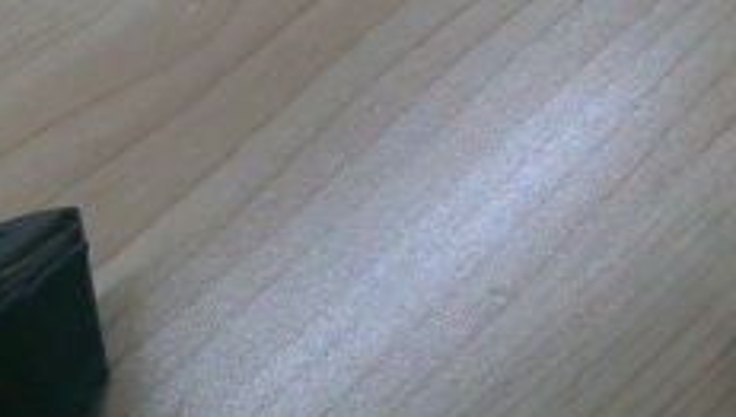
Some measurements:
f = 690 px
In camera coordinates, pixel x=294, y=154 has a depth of 11.2cm.
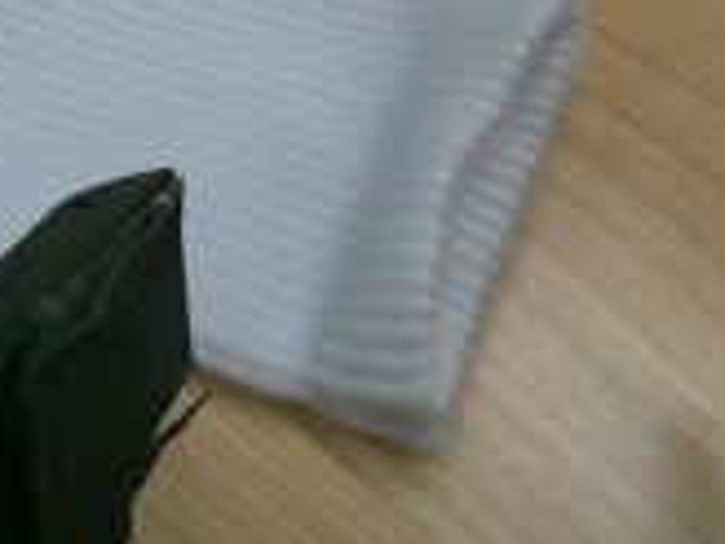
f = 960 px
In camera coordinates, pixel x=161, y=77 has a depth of 16.4cm.
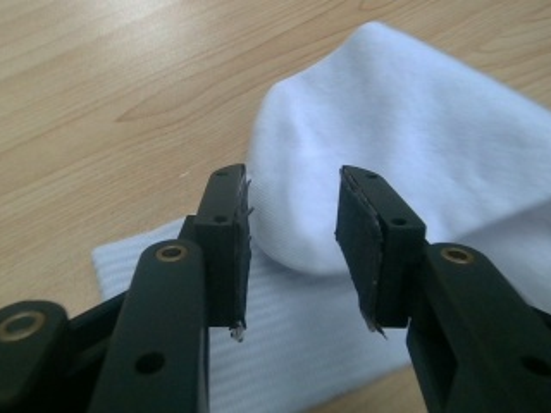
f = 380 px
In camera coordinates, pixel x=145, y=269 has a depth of 7.0cm.
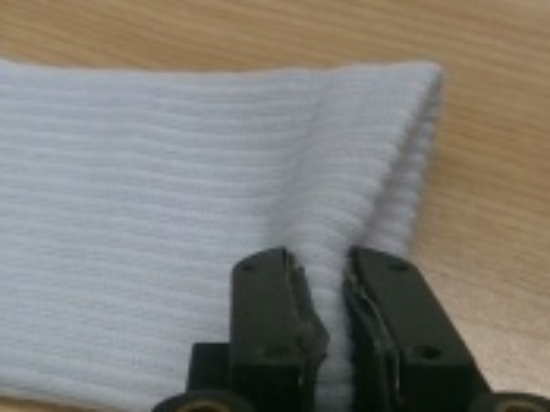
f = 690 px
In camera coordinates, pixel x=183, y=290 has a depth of 11.2cm.
